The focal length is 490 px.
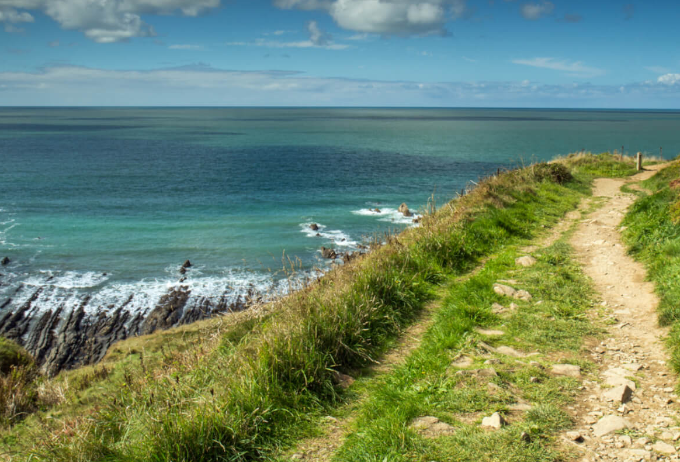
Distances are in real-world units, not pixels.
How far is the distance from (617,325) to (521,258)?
3716mm

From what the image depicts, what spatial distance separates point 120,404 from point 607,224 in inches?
565

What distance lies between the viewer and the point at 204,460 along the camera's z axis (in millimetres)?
4508

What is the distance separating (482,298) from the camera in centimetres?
890

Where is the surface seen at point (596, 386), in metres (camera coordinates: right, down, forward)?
(3.03, 1.84, 5.90)

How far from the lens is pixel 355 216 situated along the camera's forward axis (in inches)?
1709

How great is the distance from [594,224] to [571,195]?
240 inches

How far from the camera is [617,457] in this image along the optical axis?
4563 millimetres

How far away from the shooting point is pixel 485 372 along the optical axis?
6.21 meters

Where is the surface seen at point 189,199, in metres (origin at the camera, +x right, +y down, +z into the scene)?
(-16.11, -3.34, 51.77)

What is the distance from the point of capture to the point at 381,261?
31.6 ft

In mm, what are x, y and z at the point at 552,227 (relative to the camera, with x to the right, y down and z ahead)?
(6504, -117, 15238)

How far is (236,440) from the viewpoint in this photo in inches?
191

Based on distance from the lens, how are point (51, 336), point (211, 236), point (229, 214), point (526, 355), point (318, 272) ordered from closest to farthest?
point (526, 355)
point (318, 272)
point (51, 336)
point (211, 236)
point (229, 214)

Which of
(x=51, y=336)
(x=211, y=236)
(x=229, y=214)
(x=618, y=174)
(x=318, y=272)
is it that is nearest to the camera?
(x=318, y=272)

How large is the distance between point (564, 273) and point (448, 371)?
5.14 meters

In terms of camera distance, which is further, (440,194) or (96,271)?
(440,194)

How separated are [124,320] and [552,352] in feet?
69.5

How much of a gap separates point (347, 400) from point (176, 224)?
1503 inches

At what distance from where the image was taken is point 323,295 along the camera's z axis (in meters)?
7.96

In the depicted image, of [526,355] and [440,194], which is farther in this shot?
[440,194]

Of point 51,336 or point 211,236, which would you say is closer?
point 51,336

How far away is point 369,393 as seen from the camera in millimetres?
5995
